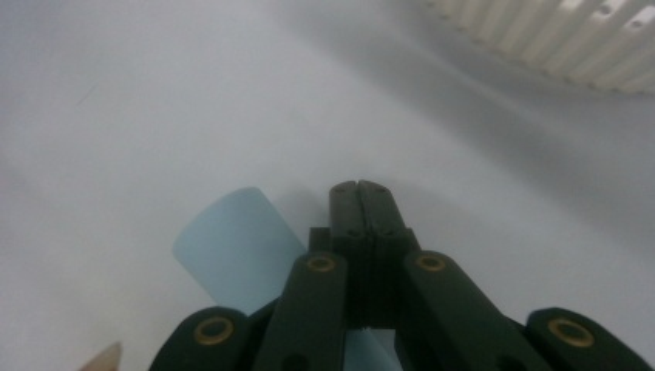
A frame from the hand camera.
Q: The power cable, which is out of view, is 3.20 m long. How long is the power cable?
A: 3.20 m
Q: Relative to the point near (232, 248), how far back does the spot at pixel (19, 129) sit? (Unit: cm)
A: 2.0cm
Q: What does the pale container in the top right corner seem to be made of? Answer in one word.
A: Plastic
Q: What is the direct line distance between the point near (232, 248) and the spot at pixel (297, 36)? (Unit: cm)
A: 8.7cm
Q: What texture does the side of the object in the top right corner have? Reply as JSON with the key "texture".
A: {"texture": "ribbed"}
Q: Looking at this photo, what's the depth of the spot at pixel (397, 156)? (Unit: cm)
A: 12.1cm
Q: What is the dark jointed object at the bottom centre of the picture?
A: A gripper
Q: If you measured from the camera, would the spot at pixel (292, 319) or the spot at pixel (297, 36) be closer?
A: the spot at pixel (292, 319)
